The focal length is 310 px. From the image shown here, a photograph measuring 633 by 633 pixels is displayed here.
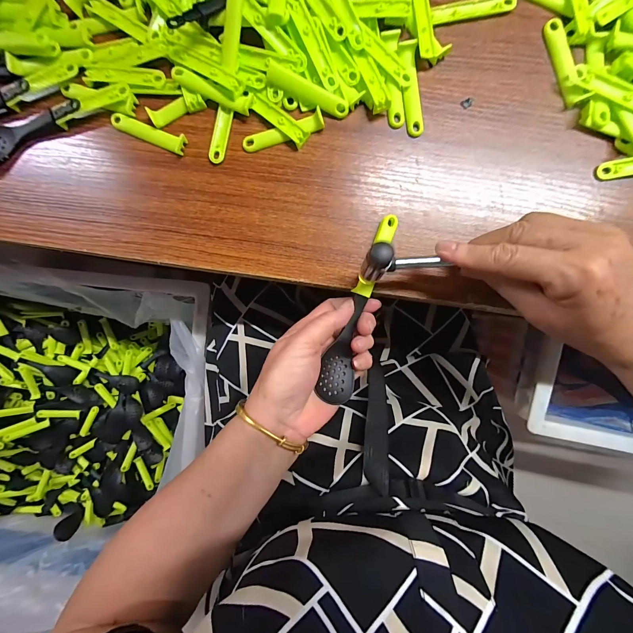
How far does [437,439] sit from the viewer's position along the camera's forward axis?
33.5cm

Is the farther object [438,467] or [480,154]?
[438,467]

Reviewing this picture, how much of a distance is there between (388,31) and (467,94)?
0.089m

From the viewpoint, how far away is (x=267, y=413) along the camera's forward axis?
0.780 feet

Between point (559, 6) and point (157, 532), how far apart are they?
0.547 metres

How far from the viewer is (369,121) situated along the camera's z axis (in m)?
0.284

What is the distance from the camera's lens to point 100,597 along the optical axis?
9.12 inches

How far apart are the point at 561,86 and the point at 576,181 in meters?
0.083

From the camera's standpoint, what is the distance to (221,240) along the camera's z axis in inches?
11.63

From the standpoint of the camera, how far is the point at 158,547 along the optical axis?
0.773 feet

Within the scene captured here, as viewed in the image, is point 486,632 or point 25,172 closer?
point 486,632

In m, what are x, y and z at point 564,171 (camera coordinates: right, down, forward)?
(0.225, -0.131, 0.281)

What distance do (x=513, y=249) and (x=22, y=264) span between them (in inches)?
27.43

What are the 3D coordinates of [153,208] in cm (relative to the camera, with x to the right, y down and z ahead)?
(-15.7, -10.4, 29.9)

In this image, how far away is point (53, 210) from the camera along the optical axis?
30.4cm

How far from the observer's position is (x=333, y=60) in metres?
0.272

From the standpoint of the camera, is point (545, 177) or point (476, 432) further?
point (476, 432)

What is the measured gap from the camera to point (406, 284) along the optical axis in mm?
288

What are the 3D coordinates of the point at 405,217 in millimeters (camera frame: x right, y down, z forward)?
(82, -92, 288)

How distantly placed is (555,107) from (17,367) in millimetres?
949

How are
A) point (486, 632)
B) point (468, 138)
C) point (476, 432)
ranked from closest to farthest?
point (486, 632)
point (468, 138)
point (476, 432)

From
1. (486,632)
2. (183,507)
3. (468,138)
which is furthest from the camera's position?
(468,138)

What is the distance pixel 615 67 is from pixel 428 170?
0.170 metres
